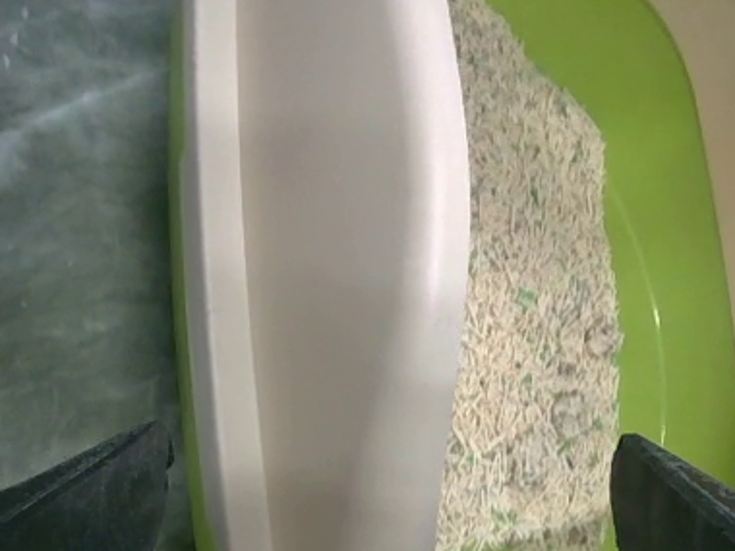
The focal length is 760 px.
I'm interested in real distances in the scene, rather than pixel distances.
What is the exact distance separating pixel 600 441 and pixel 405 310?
0.259 meters

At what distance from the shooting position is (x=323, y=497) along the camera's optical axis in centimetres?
17.7

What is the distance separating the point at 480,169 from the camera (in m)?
0.365

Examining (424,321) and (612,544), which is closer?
(424,321)

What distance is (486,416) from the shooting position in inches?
13.50

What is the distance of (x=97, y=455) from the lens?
12.6cm

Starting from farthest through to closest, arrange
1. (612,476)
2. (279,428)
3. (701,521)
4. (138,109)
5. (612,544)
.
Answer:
1. (612,544)
2. (138,109)
3. (279,428)
4. (612,476)
5. (701,521)

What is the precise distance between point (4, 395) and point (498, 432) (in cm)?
20.7

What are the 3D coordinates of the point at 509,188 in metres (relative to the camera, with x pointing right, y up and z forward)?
(0.070, 0.042, 0.374)

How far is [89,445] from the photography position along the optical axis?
24.9 cm

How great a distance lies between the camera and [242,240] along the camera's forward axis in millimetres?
202

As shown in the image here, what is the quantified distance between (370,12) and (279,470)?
0.363 feet

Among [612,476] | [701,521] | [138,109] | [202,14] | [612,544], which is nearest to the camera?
[701,521]

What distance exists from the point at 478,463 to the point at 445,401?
180mm

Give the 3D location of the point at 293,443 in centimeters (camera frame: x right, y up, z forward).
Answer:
(-1.8, -4.1, 18.4)

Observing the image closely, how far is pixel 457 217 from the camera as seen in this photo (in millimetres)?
166

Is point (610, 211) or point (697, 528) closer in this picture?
point (697, 528)

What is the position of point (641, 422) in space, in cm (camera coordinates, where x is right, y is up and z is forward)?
(14.9, -7.9, 39.6)

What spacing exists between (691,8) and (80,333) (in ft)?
1.006

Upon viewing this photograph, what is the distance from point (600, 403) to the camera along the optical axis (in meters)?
0.388

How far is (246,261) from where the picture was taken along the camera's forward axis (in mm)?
201

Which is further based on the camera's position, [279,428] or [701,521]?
[279,428]

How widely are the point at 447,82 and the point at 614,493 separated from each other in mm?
95
